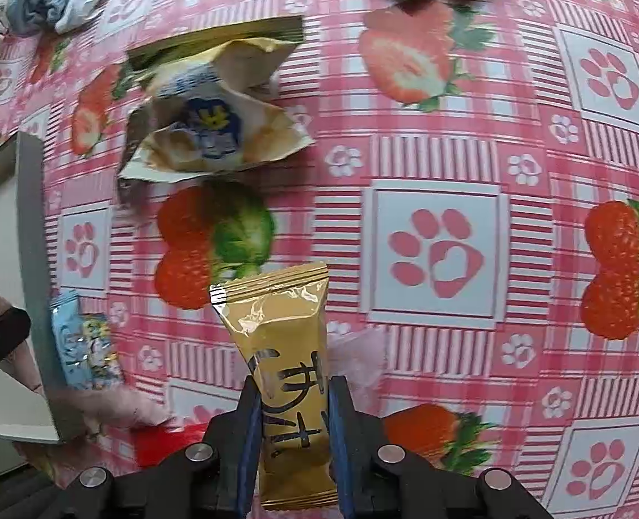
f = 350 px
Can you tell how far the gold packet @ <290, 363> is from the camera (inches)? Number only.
4.0
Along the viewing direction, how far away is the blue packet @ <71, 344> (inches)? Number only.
8.4
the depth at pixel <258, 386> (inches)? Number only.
3.9
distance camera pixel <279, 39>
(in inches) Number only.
6.1
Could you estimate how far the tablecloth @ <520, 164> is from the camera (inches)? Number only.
6.1
